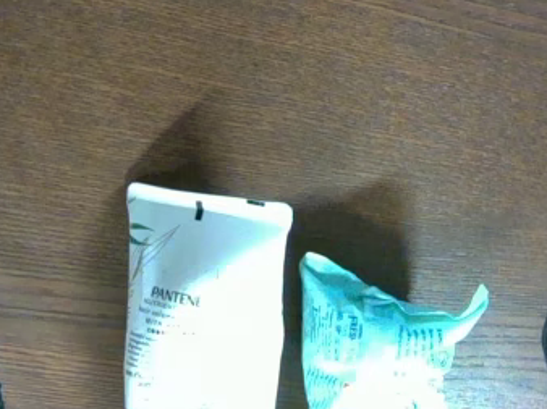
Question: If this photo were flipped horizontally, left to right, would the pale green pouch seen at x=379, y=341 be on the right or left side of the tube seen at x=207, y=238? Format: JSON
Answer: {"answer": "left"}

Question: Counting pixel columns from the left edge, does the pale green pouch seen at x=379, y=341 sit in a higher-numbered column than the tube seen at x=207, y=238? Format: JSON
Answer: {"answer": "yes"}

